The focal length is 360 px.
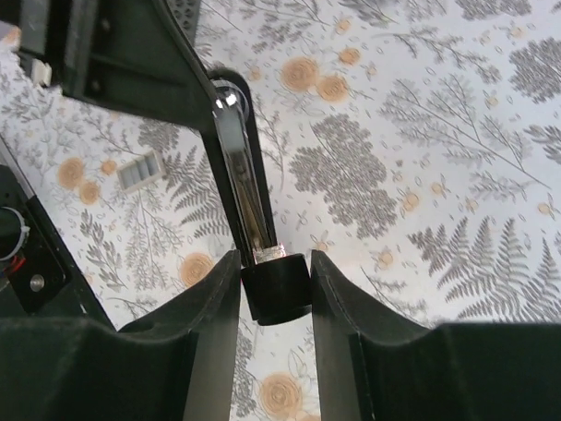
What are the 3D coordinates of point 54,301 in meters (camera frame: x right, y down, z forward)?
(-0.268, 0.108, 0.426)

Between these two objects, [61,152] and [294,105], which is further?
[61,152]

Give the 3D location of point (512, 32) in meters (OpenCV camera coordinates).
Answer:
(0.221, -0.169, 0.341)

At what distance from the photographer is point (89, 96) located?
7.05 inches

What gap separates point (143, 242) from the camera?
15.94 inches

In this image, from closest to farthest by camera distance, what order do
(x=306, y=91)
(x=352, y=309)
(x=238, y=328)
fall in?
(x=352, y=309) < (x=238, y=328) < (x=306, y=91)

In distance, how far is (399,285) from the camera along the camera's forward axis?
329 mm

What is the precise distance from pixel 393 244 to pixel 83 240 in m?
0.350

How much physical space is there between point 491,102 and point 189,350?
0.373m

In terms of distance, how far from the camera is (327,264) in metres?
0.123

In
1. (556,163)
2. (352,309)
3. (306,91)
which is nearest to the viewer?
(352,309)

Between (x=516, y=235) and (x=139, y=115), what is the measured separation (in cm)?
31.3

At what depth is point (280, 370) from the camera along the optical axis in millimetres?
343

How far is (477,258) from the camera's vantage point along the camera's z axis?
1.038ft

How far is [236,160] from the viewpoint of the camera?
21.2 cm

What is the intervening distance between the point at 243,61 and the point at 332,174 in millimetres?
171

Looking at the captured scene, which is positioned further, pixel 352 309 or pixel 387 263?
pixel 387 263

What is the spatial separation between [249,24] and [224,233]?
242 mm

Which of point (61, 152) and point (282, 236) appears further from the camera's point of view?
point (61, 152)

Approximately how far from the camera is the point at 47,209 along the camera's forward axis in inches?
17.61

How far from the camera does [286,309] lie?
13.6 cm

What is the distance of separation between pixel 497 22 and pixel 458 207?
186 mm

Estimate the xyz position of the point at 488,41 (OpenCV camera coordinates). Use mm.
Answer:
(200, -163, 346)
